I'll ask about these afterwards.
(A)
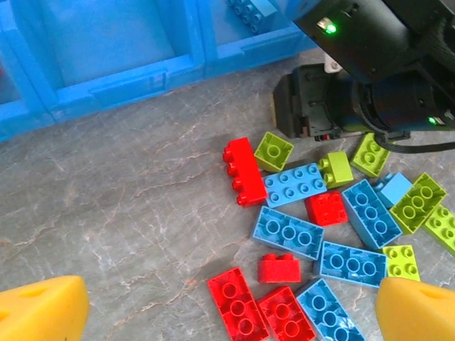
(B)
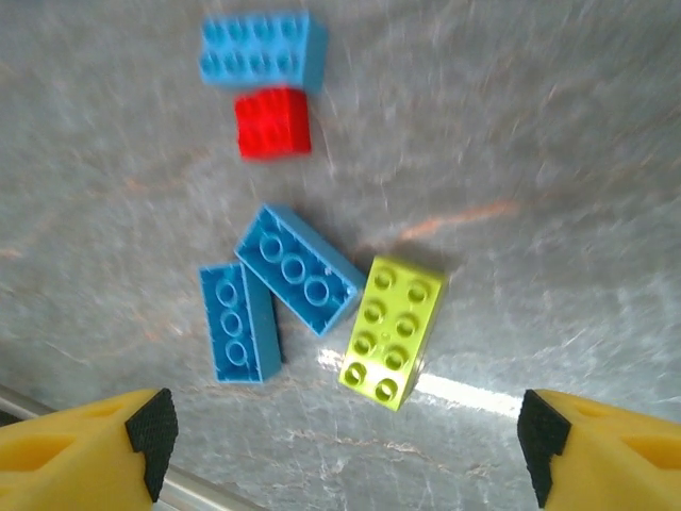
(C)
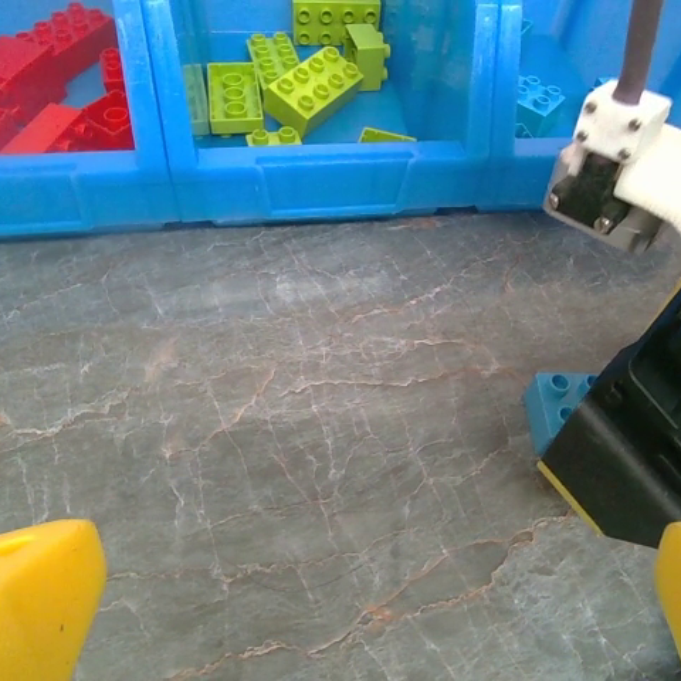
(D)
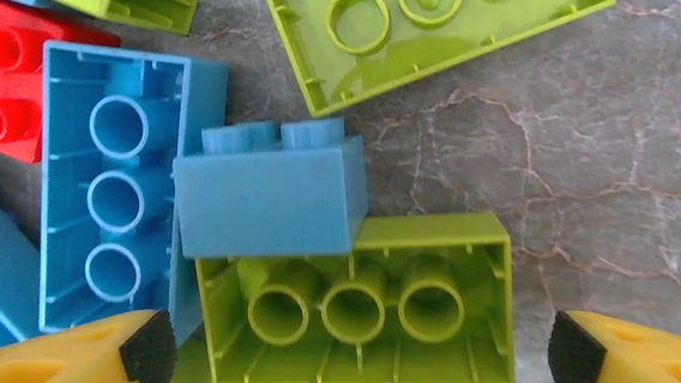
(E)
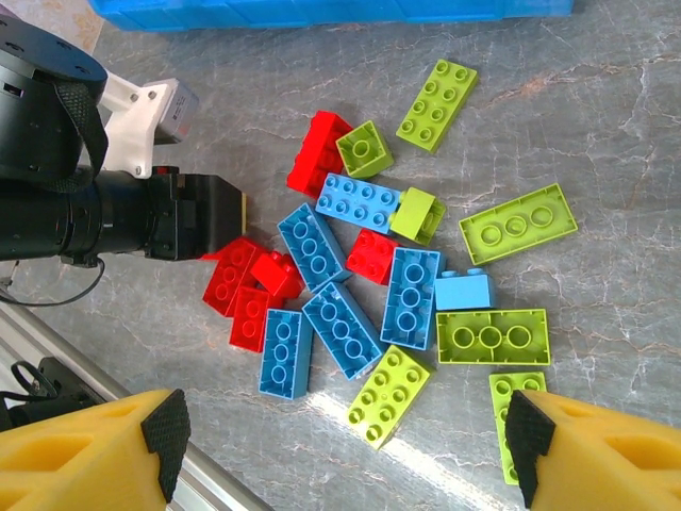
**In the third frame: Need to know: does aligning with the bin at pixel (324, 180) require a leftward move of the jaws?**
yes

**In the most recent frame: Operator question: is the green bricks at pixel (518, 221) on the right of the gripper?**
yes

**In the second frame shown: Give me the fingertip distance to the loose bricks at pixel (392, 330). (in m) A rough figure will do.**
0.09

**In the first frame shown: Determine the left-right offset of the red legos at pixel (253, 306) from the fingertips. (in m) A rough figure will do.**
0.02 to the right

